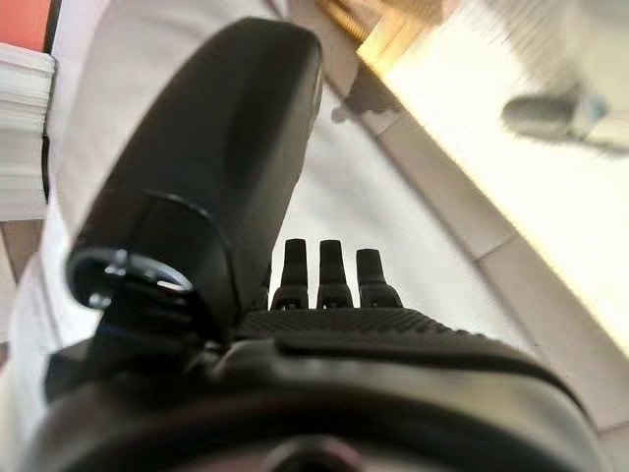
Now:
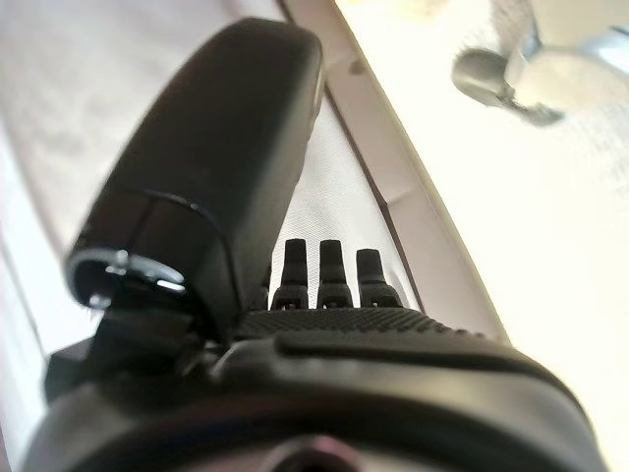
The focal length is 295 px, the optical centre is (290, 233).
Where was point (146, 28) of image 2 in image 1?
hidden
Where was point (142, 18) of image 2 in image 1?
hidden
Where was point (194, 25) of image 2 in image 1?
hidden
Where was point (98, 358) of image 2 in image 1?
on the gripper
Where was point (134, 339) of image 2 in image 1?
on the gripper
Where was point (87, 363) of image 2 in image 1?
on the gripper
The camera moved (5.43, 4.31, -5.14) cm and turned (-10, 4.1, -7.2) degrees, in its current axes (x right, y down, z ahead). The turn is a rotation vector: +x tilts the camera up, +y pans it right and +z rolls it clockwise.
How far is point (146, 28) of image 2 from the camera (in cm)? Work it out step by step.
Match in image 1: hidden, so can't triangulate
Depth ≈ 43.6 cm
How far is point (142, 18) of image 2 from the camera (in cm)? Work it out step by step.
Match in image 1: hidden, so can't triangulate
Depth ≈ 43.8 cm
